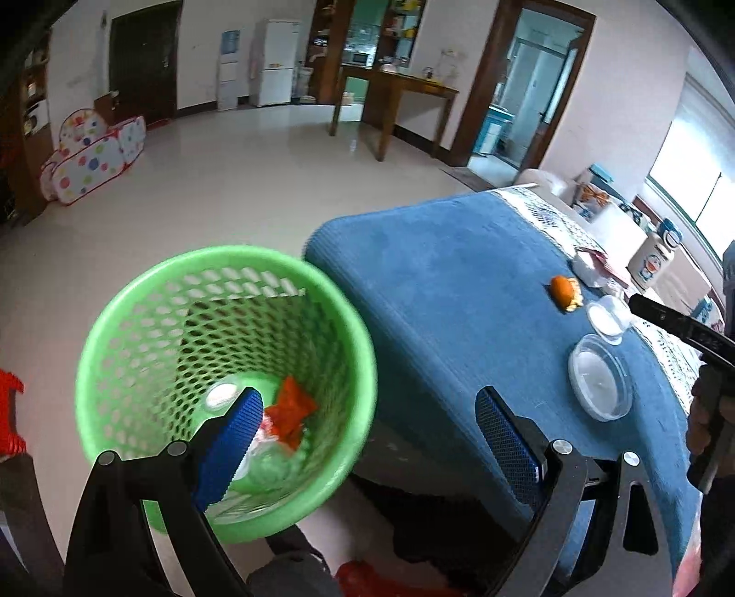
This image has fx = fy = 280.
| depth excess of the point at (332, 175) over the point at (558, 331) | 5.1 feet. |
| depth excess of the point at (432, 176) over the green basket near (138, 294) | 6.4 feet. |
| depth excess of the point at (206, 104) over the point at (489, 454) | 8.6 feet. |
| depth excess of the point at (521, 121) over the point at (269, 158) | 3.7 feet. |
| Distance (the green basket near (138, 294), the point at (489, 454)) | 1.1 feet. |
| the point at (521, 121) to the point at (206, 104) straight line | 15.2 feet. |
